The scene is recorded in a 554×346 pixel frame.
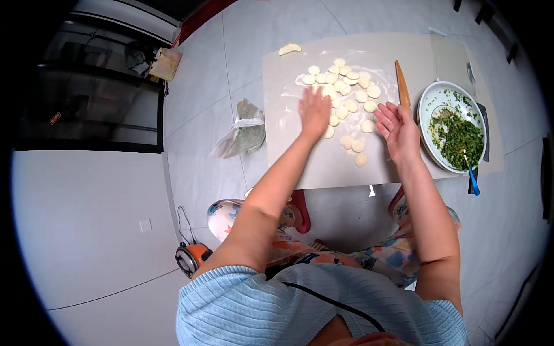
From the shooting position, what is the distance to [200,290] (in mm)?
172

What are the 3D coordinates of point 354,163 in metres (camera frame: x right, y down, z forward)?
(0.178, -0.037, 0.428)

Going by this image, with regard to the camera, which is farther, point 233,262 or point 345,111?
point 345,111

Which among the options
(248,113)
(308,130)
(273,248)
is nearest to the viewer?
(308,130)

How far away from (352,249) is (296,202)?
36.1cm

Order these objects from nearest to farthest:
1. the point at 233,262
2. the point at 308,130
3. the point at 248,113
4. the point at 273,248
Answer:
the point at 233,262
the point at 308,130
the point at 273,248
the point at 248,113

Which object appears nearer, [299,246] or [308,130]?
[308,130]

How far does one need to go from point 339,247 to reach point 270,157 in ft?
1.87

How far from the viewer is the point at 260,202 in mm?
347

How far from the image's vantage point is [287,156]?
0.39 meters

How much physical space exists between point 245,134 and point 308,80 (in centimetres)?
36.6

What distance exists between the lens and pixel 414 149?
252 mm

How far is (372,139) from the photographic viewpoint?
415 millimetres

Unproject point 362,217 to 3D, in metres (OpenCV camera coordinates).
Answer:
(0.354, 0.176, 0.743)

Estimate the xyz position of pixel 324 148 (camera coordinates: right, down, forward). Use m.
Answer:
(0.107, -0.078, 0.461)

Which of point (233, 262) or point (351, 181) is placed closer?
point (233, 262)

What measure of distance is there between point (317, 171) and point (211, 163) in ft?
2.63

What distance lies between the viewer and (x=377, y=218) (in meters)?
0.71

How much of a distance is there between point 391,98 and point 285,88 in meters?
0.31

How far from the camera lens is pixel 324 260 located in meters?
0.42

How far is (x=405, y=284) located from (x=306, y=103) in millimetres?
548

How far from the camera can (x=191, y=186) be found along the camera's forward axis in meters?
1.17

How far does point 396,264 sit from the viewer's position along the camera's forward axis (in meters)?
0.33
